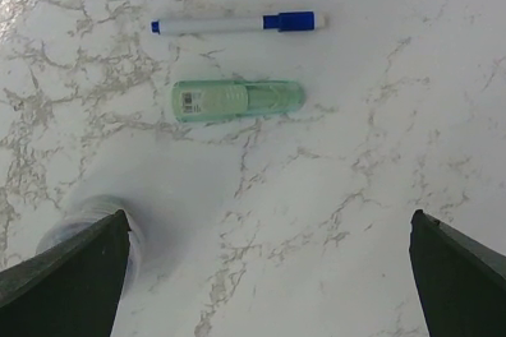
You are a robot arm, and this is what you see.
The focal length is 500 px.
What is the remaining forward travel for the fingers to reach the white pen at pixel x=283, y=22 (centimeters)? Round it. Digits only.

19

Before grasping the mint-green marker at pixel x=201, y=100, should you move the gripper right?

no

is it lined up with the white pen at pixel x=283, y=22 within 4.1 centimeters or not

no

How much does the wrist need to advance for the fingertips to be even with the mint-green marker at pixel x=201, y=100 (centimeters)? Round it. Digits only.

16

